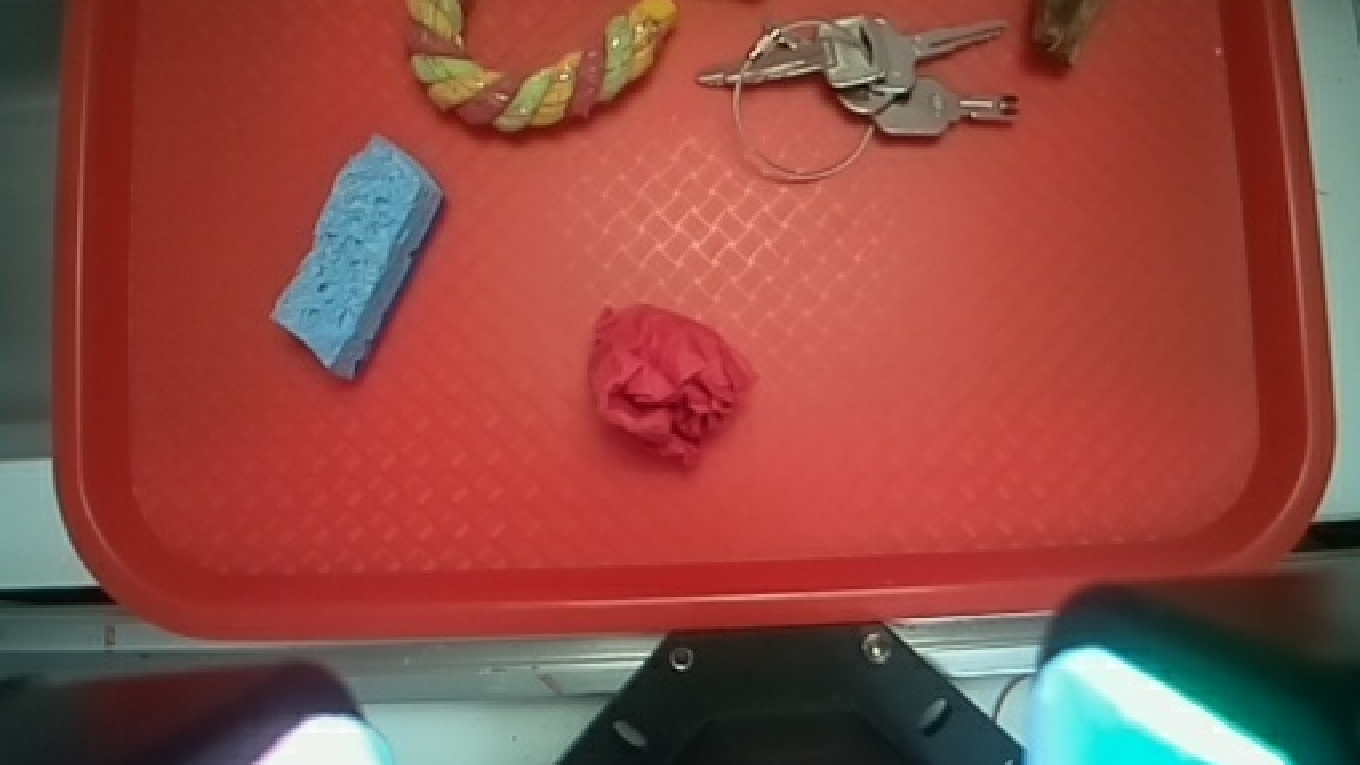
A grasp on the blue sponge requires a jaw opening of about 0.030 meters.
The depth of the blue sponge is 0.272 meters.
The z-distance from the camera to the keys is 0.289 meters.
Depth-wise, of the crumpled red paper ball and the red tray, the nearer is the crumpled red paper ball.
